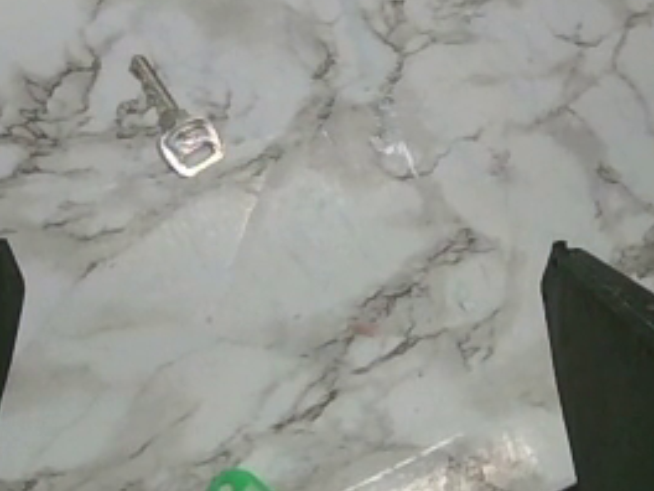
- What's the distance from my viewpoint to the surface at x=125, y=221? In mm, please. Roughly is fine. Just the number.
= 373
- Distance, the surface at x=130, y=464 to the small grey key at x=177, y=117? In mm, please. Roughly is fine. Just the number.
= 135
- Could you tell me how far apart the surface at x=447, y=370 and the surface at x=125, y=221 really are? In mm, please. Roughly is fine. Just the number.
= 148
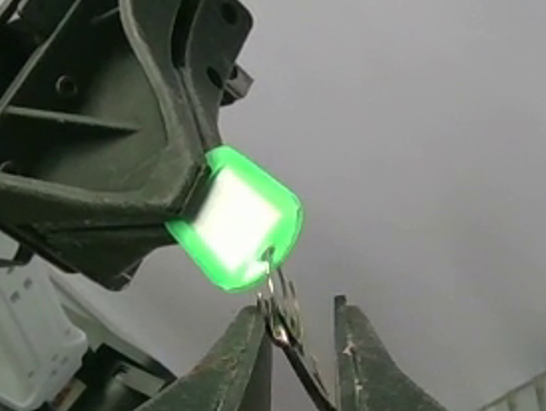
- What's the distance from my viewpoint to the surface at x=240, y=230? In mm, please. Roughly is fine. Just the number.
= 148
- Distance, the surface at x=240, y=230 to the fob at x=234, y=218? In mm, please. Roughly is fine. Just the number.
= 4
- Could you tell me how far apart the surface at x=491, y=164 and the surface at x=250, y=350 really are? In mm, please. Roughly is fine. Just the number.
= 527
